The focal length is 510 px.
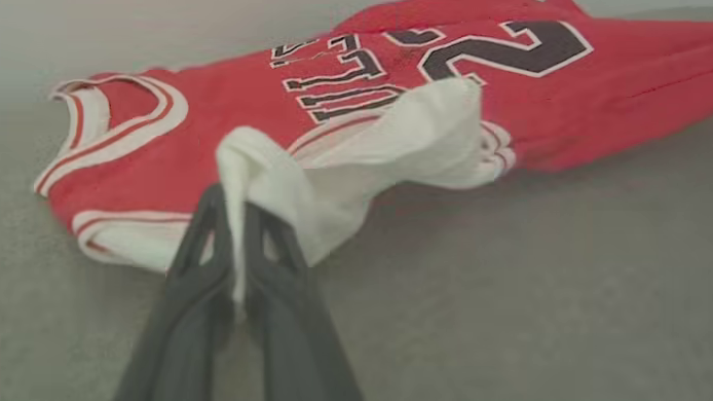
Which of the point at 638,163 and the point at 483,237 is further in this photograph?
the point at 638,163

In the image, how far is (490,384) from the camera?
196 mm

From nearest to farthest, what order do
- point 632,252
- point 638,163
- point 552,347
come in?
point 552,347 < point 632,252 < point 638,163

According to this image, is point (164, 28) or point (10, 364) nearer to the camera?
point (10, 364)

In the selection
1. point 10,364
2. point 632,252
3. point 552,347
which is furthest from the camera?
point 632,252

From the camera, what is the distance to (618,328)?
0.739 ft

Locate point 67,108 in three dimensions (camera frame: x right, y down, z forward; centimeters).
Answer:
(-17.3, -5.5, 27.5)

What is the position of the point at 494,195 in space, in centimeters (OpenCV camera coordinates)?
(6.8, -0.3, 27.0)

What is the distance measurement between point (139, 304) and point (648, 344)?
0.201 m

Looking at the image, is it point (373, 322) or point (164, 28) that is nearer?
point (373, 322)

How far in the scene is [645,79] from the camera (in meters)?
0.299

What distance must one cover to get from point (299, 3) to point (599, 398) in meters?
0.409

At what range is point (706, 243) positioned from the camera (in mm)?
272

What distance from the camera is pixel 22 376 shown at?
0.525ft

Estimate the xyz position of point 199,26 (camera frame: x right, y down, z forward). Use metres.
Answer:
(-0.146, -0.165, 0.448)

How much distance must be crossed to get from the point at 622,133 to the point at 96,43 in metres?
0.406

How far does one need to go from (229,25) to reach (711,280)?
403mm

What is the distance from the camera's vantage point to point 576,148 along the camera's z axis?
28.5 centimetres

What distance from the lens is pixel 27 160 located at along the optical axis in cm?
23.6

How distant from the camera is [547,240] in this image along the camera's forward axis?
25.4 centimetres

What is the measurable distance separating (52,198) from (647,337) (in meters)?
0.260

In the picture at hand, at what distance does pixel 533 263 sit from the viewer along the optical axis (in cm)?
24.1

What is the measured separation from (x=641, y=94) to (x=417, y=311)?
0.608 feet
